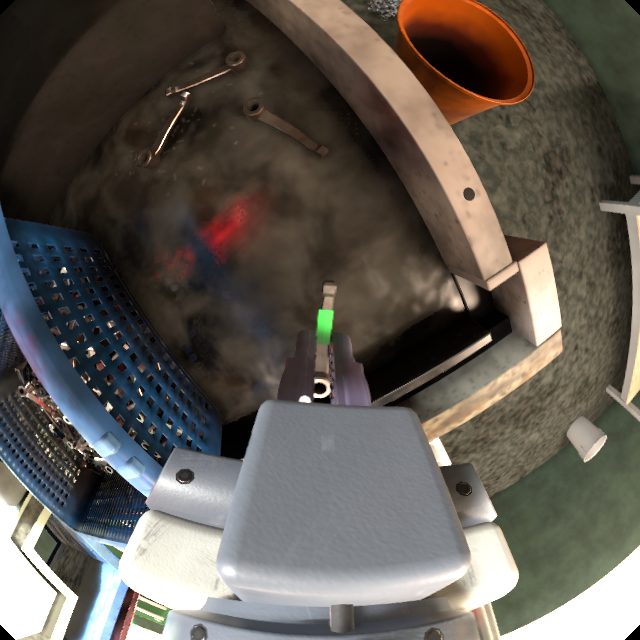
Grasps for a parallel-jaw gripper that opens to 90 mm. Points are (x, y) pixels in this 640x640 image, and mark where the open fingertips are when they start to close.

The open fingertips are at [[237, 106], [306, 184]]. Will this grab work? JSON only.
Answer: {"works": false, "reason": "slips"}

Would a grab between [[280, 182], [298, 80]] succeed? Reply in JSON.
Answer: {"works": false, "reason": "slips"}

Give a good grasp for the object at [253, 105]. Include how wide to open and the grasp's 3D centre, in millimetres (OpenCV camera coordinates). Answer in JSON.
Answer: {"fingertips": [[254, 93], [327, 169]], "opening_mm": 88, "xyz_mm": [-23, -141, 159]}

